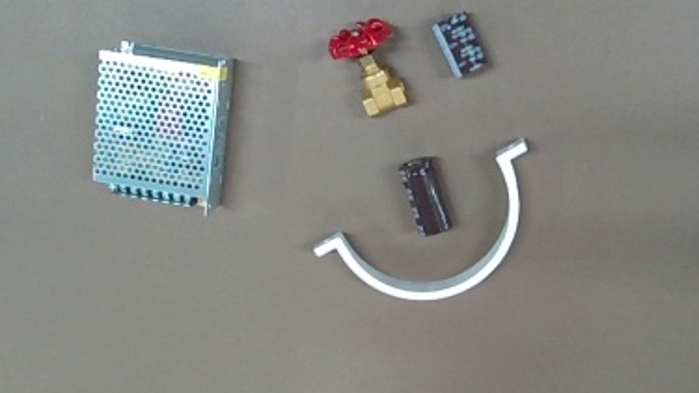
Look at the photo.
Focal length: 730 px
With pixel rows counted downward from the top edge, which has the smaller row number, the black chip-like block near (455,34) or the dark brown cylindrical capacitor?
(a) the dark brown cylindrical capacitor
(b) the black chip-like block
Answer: b
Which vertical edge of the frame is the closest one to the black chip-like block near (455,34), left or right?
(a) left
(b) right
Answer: b
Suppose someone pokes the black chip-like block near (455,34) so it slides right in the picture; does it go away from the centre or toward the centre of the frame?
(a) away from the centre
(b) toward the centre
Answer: a
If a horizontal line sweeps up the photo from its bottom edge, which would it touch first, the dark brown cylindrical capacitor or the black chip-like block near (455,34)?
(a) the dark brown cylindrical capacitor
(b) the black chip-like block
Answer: a
